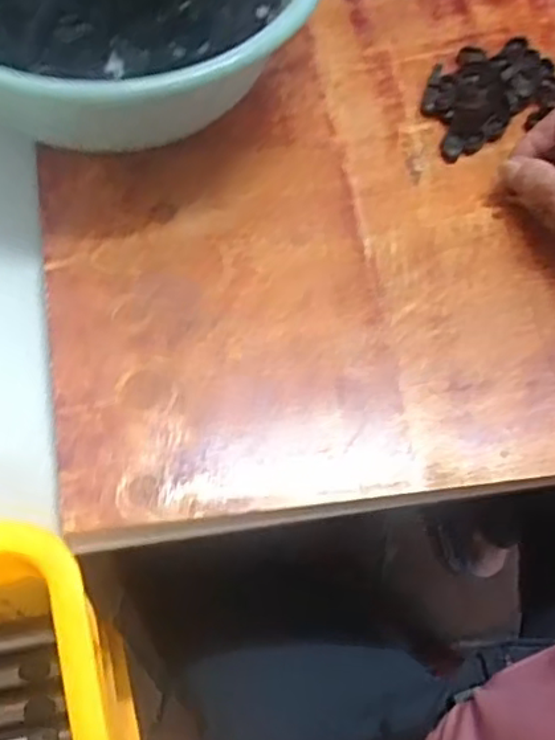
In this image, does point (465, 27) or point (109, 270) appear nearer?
point (109, 270)

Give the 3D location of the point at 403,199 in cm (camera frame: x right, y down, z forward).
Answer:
(8.8, -11.7, 56.7)

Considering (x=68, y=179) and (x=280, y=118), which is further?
(x=280, y=118)

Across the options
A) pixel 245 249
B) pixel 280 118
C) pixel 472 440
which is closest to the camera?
pixel 472 440

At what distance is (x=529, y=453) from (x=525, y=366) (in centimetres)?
6.4

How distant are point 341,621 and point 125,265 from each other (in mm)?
746

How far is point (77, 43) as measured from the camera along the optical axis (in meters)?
0.587

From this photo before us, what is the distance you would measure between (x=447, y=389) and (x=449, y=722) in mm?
211

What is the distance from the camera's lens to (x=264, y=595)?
3.497 feet

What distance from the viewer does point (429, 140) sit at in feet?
1.940

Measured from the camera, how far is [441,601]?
42.30 inches

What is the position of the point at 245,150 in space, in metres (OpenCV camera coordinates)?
(-0.025, -0.156, 0.576)

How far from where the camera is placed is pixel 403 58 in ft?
2.072

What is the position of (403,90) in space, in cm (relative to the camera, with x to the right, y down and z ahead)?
(9.2, -20.6, 61.5)

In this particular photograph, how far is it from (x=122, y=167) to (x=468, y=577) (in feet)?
2.574

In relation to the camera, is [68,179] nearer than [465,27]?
Yes

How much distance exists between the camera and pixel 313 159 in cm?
57.7

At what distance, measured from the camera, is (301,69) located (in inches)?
24.26

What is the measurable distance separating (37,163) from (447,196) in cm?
29.2

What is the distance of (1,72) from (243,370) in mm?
223

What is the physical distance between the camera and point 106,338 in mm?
483

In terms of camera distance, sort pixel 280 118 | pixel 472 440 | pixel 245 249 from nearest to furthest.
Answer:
pixel 472 440
pixel 245 249
pixel 280 118

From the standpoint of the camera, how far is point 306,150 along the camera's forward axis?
582mm
